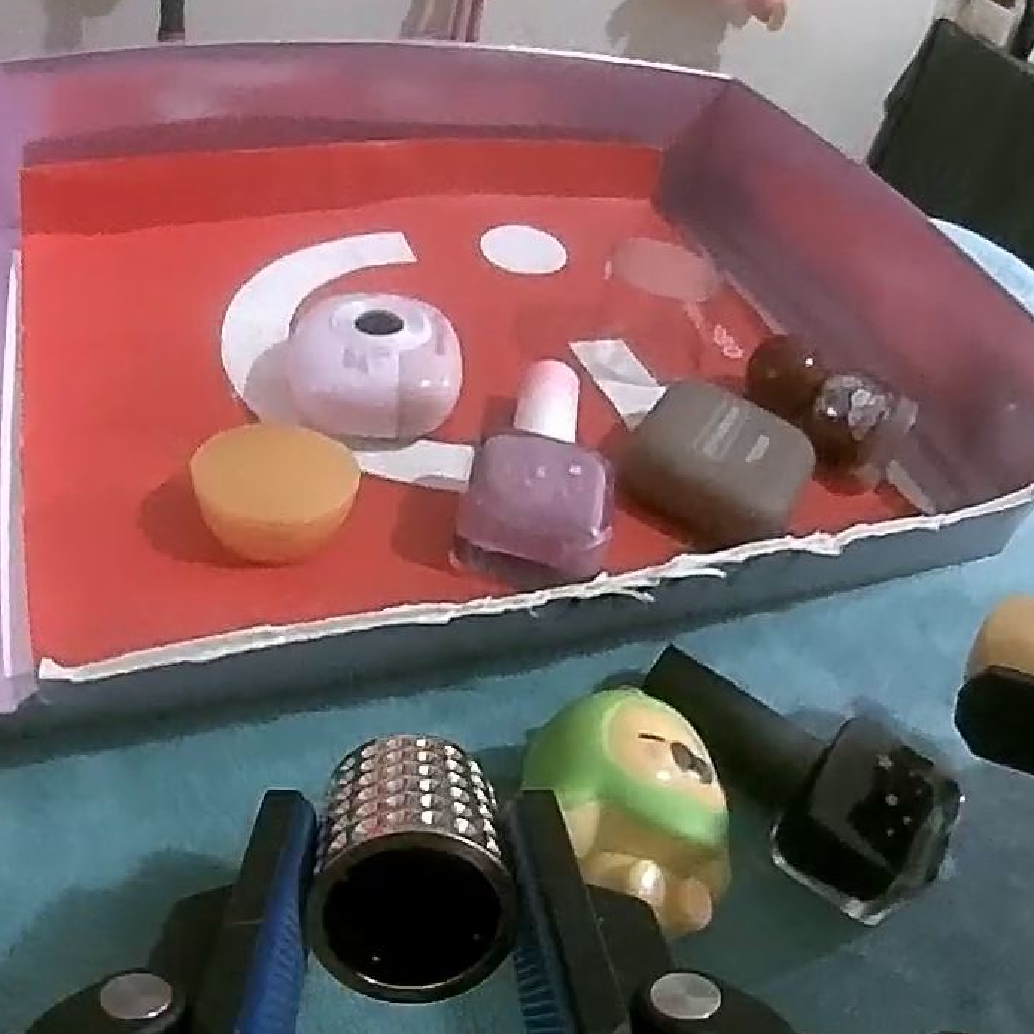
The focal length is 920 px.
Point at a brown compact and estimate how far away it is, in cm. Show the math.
Pixel: (718, 459)
Edge pixels: (628, 423), (791, 512)
Size in pixels = sqrt((791 - 628)^2 + (512 - 423)^2) = 186 px
Real size: about 4.9 cm
Depth = focal length * real size / size in pixels = 920 * 4.9 / 186 = 24.2 cm
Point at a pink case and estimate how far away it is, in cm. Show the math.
Pixel: (371, 362)
Edge pixels: (290, 331), (455, 403)
Size in pixels = sqrt((455 - 290)^2 + (403 - 331)^2) = 180 px
Real size: about 4.8 cm
Depth = focal length * real size / size in pixels = 920 * 4.8 / 180 = 24.5 cm
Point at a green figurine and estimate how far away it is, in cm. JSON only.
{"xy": [636, 806], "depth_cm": 14.4}
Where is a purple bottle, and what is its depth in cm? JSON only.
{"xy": [540, 493], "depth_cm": 20.5}
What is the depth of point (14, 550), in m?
0.20
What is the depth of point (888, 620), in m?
0.23
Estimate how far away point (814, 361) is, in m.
0.26
